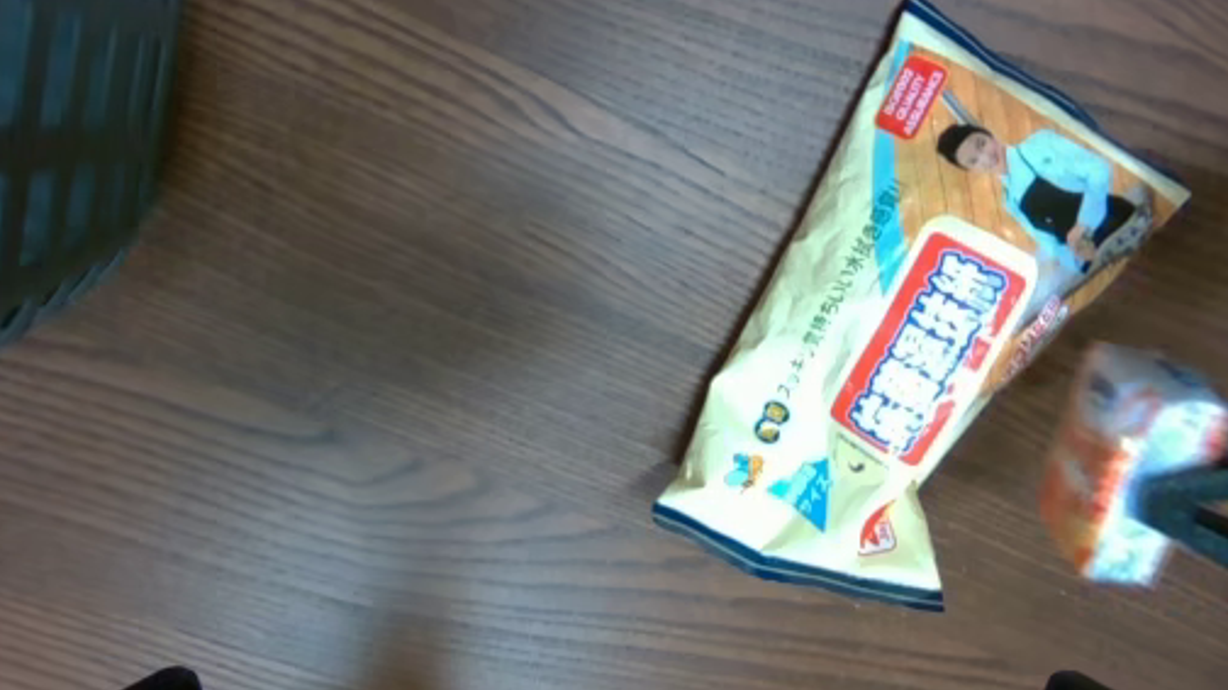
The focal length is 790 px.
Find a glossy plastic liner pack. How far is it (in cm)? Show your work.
Location: (983, 213)
Endpoints: (790, 581), (1051, 91)
Apparent size = √((1051 − 790)² + (581 − 91)²) = 555 px
True size ≈ 22.6 cm
Distance = focal length × true size / apparent size = 790 × 22.6 / 555 = 32.2 cm
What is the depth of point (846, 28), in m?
0.307
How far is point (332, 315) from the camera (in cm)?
31.8
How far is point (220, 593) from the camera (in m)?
0.351
